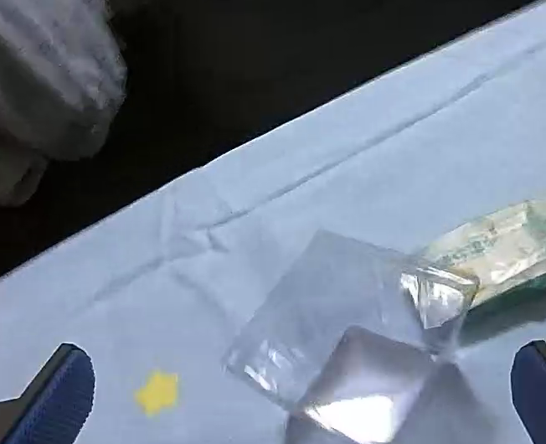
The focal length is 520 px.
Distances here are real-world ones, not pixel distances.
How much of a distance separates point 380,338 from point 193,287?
0.11 m

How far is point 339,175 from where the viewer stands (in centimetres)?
29.6

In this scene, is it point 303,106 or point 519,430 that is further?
point 303,106

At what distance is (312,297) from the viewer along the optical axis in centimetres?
23.8

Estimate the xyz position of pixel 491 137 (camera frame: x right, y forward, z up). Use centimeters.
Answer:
(12.6, 27.7, 4.8)

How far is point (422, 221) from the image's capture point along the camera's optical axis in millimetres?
248

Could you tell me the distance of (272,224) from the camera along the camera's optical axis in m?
0.28

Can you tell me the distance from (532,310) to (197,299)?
16.2cm

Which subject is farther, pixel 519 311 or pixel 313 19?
pixel 313 19

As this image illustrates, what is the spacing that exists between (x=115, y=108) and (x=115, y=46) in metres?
0.11

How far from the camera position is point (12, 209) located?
2.080 ft

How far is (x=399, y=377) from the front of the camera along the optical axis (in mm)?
194

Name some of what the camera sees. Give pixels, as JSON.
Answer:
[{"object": "clear plastic box", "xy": [349, 349]}]

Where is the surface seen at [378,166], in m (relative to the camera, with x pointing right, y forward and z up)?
(0.060, 0.290, 0.032)

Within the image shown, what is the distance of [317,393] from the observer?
20.1 cm

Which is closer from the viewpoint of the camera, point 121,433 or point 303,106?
point 121,433

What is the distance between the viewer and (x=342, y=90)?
72.0 centimetres

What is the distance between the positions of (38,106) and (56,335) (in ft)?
1.18
